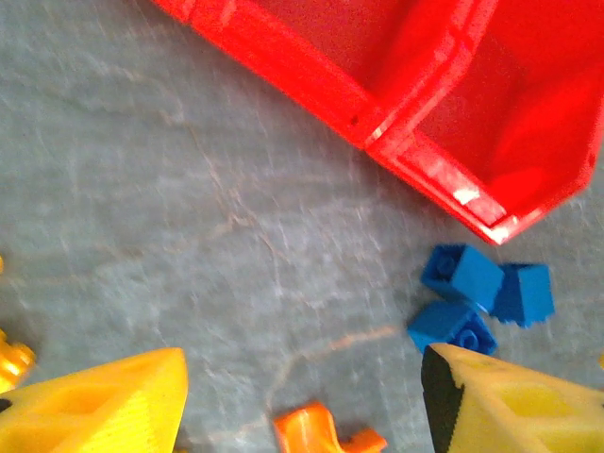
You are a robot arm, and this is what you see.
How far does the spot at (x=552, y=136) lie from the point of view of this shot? Looks like 10.0 inches.
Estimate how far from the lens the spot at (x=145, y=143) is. Estimated at 8.2 inches.
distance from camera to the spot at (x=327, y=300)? Roughly 9.6 inches.
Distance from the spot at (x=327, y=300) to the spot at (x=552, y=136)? Roughly 7.6 inches.
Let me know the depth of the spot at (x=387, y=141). Roughly 8.6 inches from the viewpoint.
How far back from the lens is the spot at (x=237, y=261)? It's 8.8 inches away.
